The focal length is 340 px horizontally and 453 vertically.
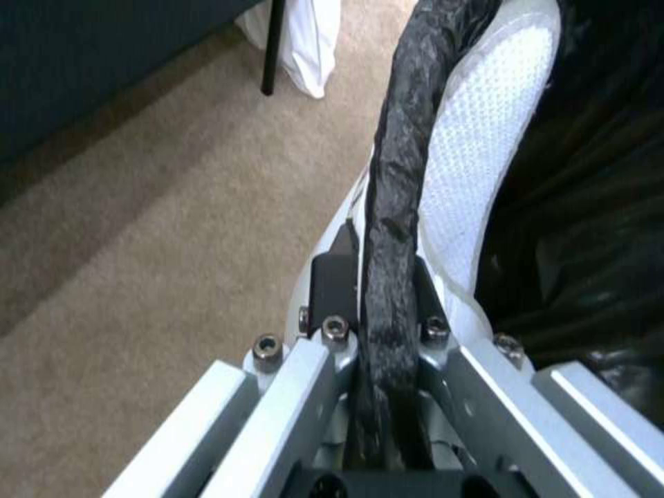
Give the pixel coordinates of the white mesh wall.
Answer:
(484,137)

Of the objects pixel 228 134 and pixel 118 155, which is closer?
pixel 118 155

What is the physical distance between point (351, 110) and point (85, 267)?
1.836ft

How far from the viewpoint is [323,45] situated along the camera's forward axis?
25.42 inches

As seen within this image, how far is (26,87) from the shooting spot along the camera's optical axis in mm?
292

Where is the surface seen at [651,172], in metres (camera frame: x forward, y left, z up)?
(0.183, -0.175, 0.031)

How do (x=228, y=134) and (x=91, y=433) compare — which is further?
(x=228, y=134)

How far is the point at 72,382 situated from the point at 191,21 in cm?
35.8

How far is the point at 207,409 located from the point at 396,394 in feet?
0.153

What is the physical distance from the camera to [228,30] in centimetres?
74.7

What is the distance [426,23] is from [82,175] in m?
0.568

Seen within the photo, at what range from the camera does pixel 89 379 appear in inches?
15.87

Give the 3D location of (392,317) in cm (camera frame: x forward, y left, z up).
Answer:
(9.3, -1.7, -1.4)

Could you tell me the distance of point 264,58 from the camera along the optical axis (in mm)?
678

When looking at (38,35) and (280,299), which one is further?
(280,299)

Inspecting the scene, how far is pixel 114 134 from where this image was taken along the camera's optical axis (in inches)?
21.67

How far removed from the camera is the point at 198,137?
1.977 ft

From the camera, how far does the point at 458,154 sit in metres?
0.157
